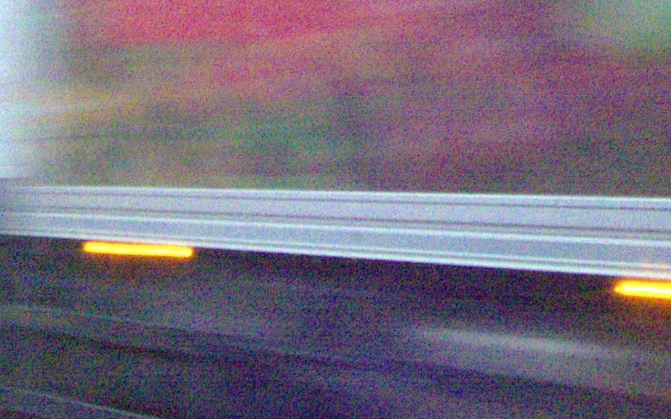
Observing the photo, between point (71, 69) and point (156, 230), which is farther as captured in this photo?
point (71, 69)

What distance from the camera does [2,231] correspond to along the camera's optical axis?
13.6 ft

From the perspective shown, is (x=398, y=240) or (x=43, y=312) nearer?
(x=398, y=240)

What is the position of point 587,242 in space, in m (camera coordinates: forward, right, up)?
(2.49, 0.77, -0.09)

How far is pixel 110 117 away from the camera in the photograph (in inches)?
151

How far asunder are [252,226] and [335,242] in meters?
0.41

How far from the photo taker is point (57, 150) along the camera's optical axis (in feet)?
13.3

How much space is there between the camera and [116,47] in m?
3.84

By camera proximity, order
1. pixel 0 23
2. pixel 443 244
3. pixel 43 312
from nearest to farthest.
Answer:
1. pixel 443 244
2. pixel 43 312
3. pixel 0 23

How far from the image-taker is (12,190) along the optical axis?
4271mm

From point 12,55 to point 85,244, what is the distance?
1.15 m

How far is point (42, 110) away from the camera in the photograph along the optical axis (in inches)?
161

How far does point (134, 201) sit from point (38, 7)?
47.4 inches

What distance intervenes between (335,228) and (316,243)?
0.09 m

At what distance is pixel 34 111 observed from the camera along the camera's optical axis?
13.6 feet

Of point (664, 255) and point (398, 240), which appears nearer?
point (664, 255)

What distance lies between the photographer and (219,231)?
3.28 metres

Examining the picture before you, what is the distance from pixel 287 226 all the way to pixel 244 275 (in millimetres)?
536

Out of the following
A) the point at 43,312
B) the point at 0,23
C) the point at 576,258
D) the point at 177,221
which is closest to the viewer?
the point at 576,258

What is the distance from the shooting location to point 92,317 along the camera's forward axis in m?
3.88

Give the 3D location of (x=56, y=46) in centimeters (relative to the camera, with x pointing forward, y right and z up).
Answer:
(408, -142, 79)

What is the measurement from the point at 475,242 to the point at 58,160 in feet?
7.57

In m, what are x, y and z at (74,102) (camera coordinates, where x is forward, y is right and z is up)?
(3.97, -1.29, 0.51)
